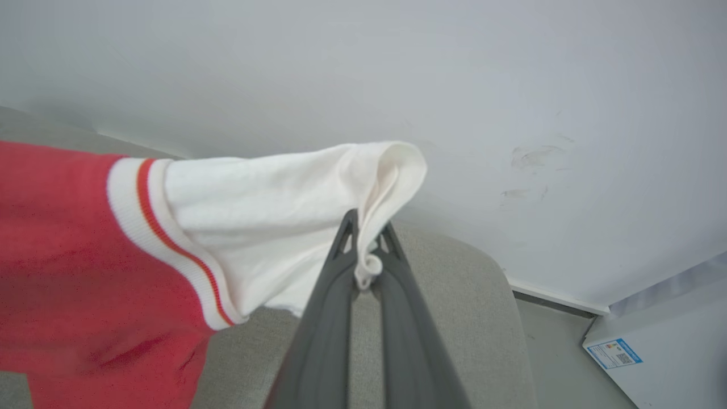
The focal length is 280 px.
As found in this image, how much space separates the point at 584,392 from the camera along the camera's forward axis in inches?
27.34

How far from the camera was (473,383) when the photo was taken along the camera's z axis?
323mm

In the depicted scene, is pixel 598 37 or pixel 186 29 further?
pixel 186 29

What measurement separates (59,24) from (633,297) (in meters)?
1.493

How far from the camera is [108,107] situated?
1.940ft

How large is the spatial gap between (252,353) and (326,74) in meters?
0.415

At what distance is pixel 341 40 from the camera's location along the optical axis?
0.422 meters

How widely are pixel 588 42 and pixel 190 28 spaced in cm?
60.5

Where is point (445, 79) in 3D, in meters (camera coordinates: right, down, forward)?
(0.132, -0.194, 0.436)

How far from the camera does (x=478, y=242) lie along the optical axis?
2.264 ft

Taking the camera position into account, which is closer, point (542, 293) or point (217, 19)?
point (217, 19)

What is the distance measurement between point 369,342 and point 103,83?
0.719 metres

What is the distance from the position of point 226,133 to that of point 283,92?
0.178 metres

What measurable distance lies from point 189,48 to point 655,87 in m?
0.746

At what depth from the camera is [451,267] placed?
1.429 feet

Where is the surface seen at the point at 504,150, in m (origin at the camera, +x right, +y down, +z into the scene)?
(0.260, -0.095, 0.503)

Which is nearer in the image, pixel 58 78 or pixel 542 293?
pixel 58 78

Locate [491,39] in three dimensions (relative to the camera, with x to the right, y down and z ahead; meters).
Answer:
(0.184, -0.231, 0.387)

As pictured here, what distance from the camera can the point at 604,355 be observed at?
729mm

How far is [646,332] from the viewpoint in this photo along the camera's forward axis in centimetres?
63.9

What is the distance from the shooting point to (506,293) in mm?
440

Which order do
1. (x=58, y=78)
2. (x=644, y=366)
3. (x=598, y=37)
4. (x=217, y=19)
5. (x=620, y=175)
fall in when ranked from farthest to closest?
(x=644, y=366) > (x=58, y=78) > (x=620, y=175) > (x=217, y=19) > (x=598, y=37)

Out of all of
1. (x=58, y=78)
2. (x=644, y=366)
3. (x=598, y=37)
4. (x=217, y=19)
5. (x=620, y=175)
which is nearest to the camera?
(x=598, y=37)
